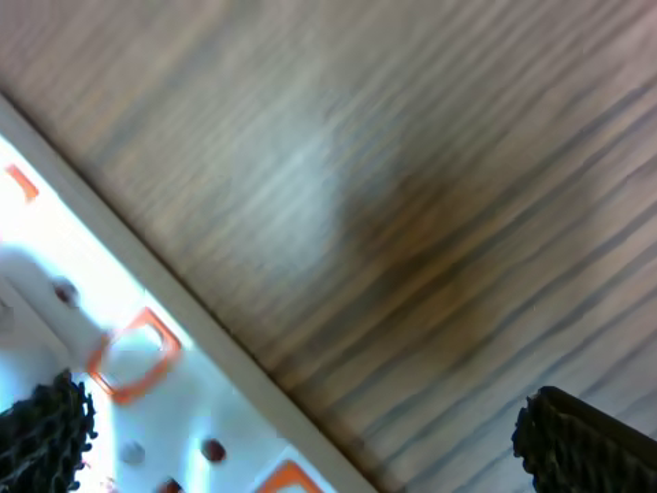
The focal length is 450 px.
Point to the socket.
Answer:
(33, 301)

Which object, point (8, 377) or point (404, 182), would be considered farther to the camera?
point (404, 182)

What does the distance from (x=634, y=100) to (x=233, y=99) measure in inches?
4.11

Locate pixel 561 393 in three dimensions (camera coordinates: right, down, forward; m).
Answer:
(0.046, 0.029, 0.088)

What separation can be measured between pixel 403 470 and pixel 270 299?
63 millimetres

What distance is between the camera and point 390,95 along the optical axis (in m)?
0.119

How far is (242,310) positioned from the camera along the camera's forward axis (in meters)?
0.130

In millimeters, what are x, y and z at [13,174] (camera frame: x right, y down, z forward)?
(-83, -19, 113)

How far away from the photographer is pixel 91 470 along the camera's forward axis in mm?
110

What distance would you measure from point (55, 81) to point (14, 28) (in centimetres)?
2.1

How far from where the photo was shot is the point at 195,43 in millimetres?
125

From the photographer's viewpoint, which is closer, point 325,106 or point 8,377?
point 8,377

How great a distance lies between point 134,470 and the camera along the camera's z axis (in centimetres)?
11.0

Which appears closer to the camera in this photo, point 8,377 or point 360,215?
point 8,377

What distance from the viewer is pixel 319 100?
12.2 cm

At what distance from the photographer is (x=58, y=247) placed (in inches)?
4.40

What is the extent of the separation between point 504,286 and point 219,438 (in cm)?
8.4

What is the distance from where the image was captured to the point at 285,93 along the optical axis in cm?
12.3
